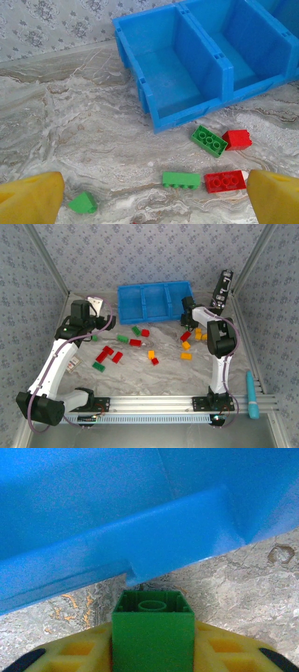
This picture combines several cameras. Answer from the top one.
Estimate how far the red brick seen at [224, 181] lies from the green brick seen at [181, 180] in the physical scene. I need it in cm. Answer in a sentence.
distance from the green brick seen at [181, 180] to the red brick seen at [224, 181] is roughly 8.1 centimeters
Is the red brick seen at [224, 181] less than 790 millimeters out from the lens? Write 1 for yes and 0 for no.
1
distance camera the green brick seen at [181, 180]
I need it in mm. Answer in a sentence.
The camera sees the green brick seen at [181, 180] at a depth of 310 millimeters.
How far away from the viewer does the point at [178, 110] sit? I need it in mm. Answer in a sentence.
The distance from the camera to the point at [178, 110] is 404 millimeters.
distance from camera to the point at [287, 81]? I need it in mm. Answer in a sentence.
The distance between the lens and the point at [287, 81] is 397 millimeters.
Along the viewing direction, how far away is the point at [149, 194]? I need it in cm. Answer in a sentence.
The z-distance from the camera to the point at [149, 194] is 33.0 centimeters.
